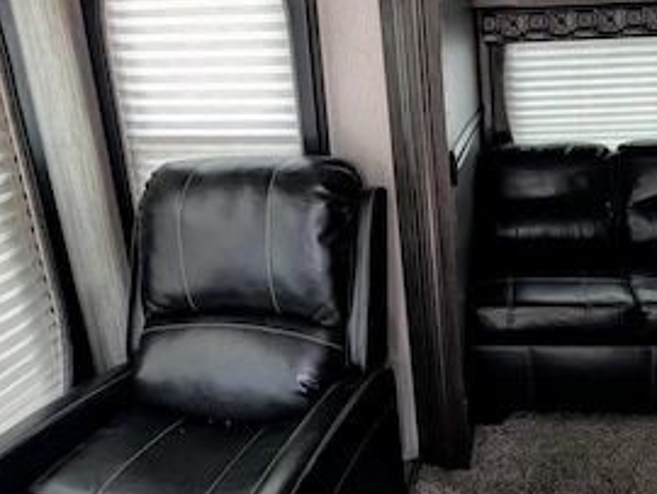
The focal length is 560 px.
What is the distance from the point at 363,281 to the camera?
178cm

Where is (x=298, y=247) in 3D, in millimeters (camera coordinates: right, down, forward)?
(-59, -13, 1764)

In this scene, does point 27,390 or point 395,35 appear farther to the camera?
point 27,390

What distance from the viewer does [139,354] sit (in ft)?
6.52

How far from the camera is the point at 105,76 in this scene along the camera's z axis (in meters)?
2.18

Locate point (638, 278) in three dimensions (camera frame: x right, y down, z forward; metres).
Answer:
(1.33, 0.14, 2.17)

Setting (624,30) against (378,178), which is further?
(624,30)

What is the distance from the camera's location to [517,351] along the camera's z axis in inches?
87.3

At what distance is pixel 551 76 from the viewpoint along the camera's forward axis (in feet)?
9.01

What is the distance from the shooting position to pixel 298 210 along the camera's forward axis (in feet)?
5.77

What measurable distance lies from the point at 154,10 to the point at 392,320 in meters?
1.36

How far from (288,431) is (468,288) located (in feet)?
3.28

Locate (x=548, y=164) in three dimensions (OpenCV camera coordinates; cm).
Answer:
(109, -41, 256)

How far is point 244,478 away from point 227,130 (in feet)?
3.73

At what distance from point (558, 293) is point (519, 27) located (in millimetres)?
1396

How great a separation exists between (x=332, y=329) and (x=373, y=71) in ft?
2.77

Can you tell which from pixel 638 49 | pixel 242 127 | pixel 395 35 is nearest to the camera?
pixel 395 35

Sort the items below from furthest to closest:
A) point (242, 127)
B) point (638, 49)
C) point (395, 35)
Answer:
1. point (638, 49)
2. point (242, 127)
3. point (395, 35)

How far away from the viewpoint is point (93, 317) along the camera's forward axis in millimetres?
2274

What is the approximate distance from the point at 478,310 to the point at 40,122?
5.33ft

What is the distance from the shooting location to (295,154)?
6.68ft

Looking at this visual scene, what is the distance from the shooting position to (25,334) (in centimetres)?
215

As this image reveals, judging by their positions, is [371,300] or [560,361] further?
[560,361]
